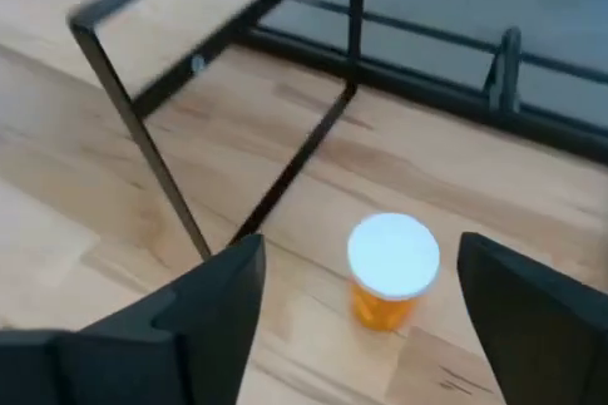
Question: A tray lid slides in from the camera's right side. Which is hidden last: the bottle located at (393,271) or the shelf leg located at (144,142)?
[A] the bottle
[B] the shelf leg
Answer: B

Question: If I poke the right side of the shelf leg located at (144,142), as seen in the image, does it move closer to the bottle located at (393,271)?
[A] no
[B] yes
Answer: A

